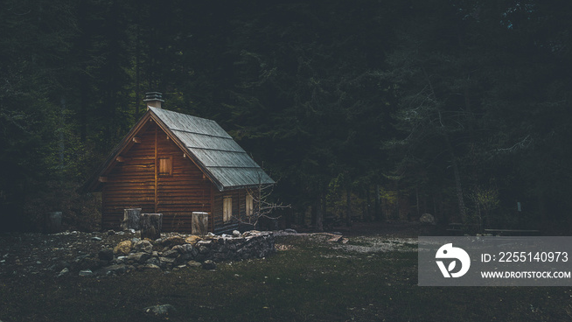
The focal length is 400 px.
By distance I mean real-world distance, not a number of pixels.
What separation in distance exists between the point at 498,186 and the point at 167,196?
20763mm

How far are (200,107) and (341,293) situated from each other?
2499 centimetres

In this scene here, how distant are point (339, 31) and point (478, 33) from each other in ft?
32.0

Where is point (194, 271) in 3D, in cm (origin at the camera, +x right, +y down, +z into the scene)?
(-304, 368, 1311)

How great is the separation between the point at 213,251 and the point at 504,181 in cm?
2035

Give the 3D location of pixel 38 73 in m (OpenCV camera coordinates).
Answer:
(-13.58, -4.78, 21.65)

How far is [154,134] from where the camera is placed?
20736 mm

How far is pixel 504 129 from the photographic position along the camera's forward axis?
21.7 metres

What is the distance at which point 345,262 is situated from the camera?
52.7 ft

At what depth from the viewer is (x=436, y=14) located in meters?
27.1

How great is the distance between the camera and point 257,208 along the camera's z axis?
24.7 metres

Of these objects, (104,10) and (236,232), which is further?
(104,10)

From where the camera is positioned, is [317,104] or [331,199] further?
[331,199]

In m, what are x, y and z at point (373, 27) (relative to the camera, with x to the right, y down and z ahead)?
(6.91, -10.48, 31.43)

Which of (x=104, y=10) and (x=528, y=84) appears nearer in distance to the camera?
(x=528, y=84)

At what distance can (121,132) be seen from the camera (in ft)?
118

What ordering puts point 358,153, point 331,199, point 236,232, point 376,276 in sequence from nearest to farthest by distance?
point 376,276, point 236,232, point 358,153, point 331,199

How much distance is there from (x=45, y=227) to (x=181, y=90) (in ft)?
60.3

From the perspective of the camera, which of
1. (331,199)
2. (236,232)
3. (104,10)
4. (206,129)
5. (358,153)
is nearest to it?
(236,232)

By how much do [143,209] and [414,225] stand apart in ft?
75.0

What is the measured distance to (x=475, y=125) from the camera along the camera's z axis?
26.6 metres

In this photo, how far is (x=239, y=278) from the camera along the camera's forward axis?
41.3ft

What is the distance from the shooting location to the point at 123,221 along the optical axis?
762 inches
